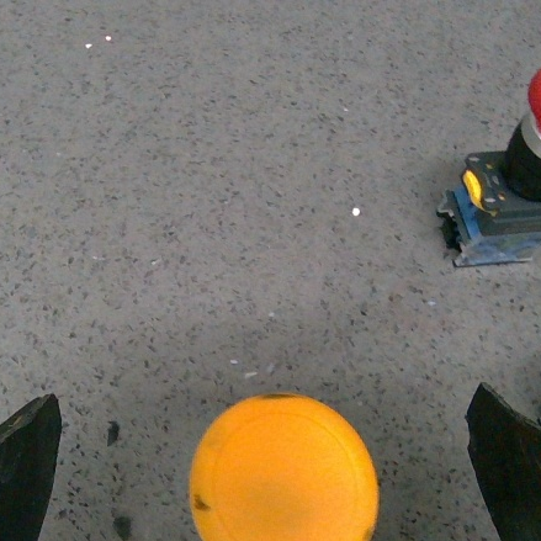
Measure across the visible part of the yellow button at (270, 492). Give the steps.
Actual size ≈ 3.7 cm
Opposite edges: (190, 492), (377, 492)
Size in the image = 377 - 190 = 187 px
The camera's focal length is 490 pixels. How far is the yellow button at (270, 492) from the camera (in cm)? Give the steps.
Distance = focal length × actual size / size in the image = 490 × 3.7 / 187 = 9.7 cm
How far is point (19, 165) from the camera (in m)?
0.232
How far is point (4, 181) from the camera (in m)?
0.228
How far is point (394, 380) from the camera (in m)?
0.181
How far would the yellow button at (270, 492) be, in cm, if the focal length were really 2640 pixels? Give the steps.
Distance = focal length × actual size / size in the image = 2640 × 3.7 / 187 = 52.2 cm
